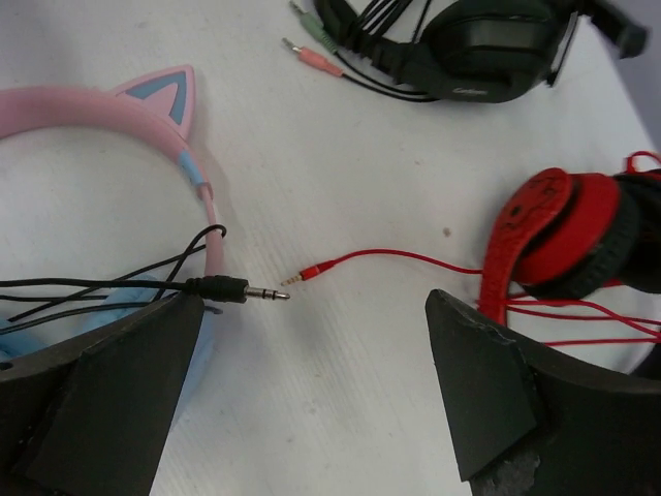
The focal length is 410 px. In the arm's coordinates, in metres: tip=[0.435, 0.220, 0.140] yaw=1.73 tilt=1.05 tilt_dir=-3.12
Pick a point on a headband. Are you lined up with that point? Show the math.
Headband: at (62, 110)
Going straight down, the gripper lands at: (276, 305)
Offset right in the picture ≈ -0.134 m
Offset up in the picture ≈ 0.113 m
Picture right, in the arm's axes = (cos(yaw), sin(yaw)) = (cos(1.73), sin(1.73)) = (-0.159, 0.987)
Picture up, in the arm's axes = (-sin(yaw), cos(yaw)) = (-0.987, -0.159)
Move = offset right * picture right + offset up * picture up = -0.134 * (-0.159, 0.987) + 0.113 * (-0.987, -0.159) = (-0.090, -0.150) m
Goal = tip + move = (0.435, 0.220) + (-0.090, -0.150) = (0.345, 0.070) m
Length of the move = sqrt((-0.090)^2 + (-0.150)^2) = 0.175 m
Lined up (within 0.02 m)? 0.175 >= 0.02, so no
